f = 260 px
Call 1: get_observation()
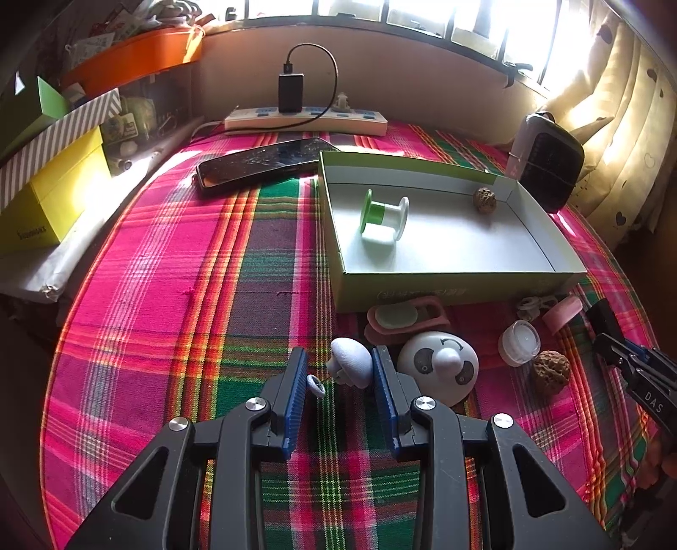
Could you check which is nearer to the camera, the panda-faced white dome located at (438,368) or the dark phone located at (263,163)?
panda-faced white dome

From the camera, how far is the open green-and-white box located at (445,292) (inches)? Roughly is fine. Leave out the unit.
6

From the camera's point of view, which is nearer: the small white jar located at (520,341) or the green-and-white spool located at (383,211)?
small white jar

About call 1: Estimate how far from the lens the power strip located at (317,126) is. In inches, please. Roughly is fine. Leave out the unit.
13

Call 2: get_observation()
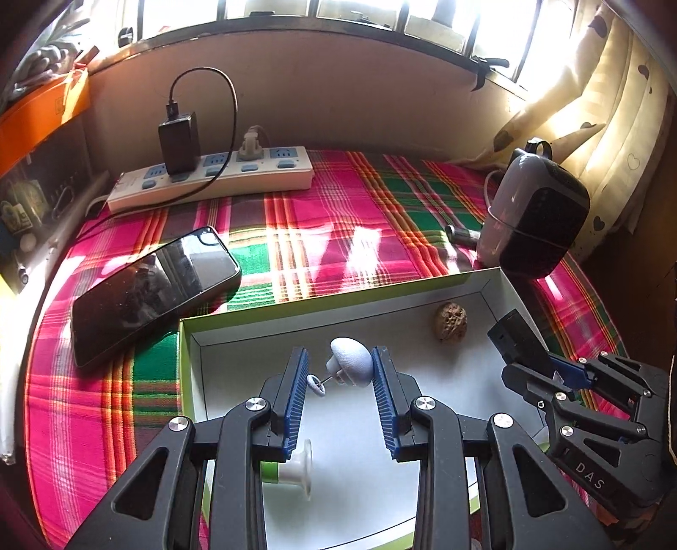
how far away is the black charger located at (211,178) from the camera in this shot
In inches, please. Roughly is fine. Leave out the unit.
9

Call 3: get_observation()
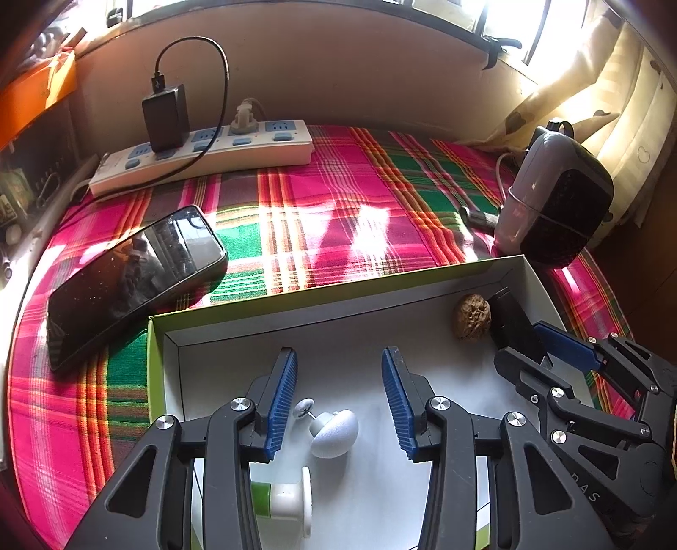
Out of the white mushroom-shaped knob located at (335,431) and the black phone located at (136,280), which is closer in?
white mushroom-shaped knob

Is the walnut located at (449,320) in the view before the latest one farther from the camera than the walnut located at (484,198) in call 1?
No.

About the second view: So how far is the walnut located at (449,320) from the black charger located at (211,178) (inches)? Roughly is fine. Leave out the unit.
10

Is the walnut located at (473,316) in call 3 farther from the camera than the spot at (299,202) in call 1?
No.

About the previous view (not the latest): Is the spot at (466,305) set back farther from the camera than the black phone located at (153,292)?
Yes.

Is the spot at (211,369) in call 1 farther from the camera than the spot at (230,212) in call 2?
No.

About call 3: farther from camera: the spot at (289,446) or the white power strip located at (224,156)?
white power strip located at (224,156)

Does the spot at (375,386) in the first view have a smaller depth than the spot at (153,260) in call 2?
Yes.

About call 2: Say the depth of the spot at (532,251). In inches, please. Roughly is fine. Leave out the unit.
8

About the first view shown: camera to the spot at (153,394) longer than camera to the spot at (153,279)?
No.

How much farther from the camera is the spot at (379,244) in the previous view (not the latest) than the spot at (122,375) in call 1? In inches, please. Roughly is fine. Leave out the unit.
5

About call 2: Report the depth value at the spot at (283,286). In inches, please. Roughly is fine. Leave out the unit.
8

